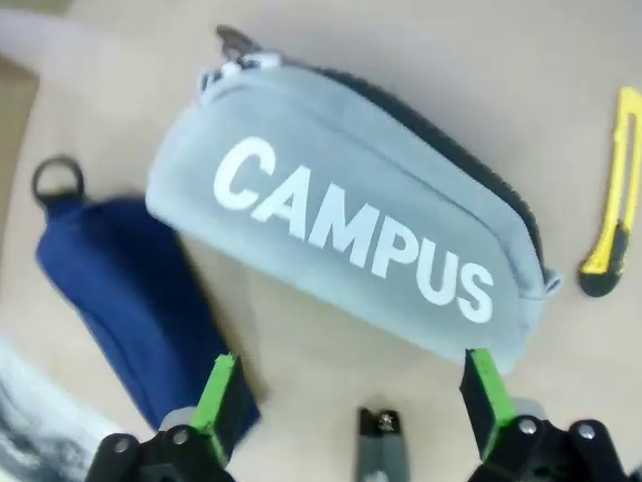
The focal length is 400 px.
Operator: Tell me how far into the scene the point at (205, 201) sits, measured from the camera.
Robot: 16.5 cm.
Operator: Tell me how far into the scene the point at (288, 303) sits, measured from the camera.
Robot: 26.8 cm.
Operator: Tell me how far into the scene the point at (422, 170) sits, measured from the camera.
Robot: 19.3 cm.
